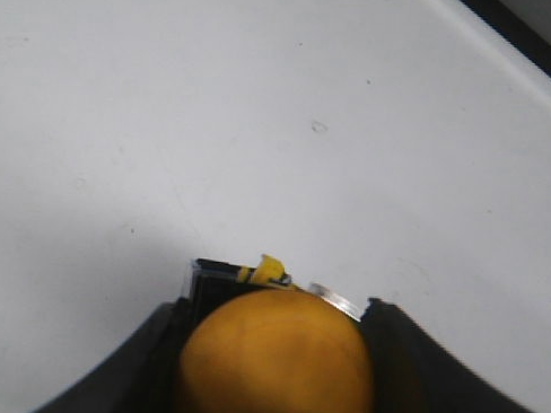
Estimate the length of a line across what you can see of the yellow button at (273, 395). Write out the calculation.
Actual size: about 3.7 cm
Endpoints: (176, 395), (372, 395)
Size in the image = 372 - 176 = 196 px
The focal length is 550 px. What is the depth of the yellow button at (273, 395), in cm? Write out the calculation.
Depth = focal length * actual size / size in the image = 550 * 3.7 / 196 = 10.4 cm
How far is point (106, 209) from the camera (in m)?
0.269
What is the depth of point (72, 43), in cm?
27.0
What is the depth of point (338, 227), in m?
0.301
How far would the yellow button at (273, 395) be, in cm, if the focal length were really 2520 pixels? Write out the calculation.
Depth = focal length * actual size / size in the image = 2520 * 3.7 / 196 = 47.6 cm
